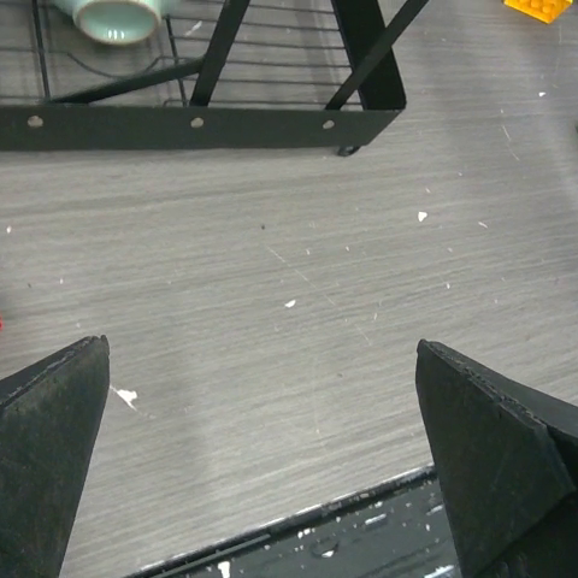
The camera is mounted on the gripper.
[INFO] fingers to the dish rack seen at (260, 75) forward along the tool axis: 32 centimetres
